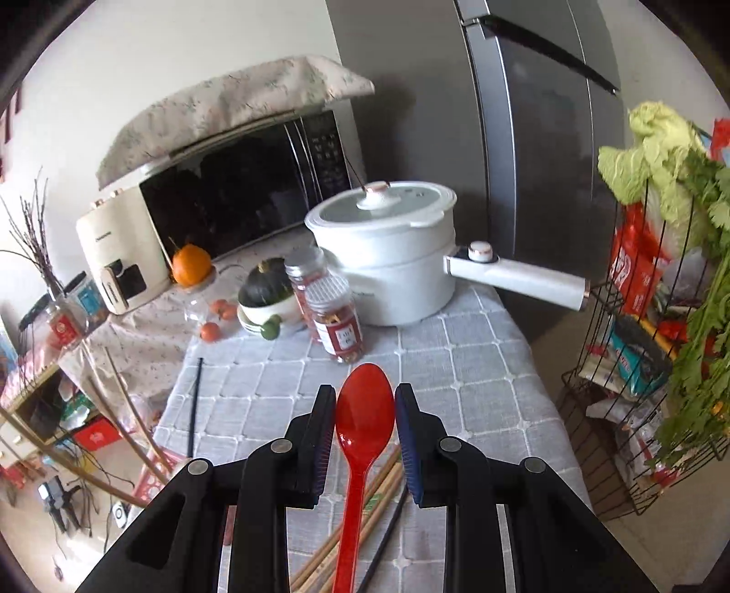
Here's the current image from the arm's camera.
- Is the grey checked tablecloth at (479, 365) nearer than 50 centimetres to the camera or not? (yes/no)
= yes
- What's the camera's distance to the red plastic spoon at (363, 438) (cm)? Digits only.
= 11.2
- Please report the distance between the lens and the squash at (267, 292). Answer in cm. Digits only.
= 45.4
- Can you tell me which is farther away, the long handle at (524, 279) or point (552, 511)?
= long handle at (524, 279)
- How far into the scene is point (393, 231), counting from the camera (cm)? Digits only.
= 33.2
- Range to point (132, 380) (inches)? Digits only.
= 22.4
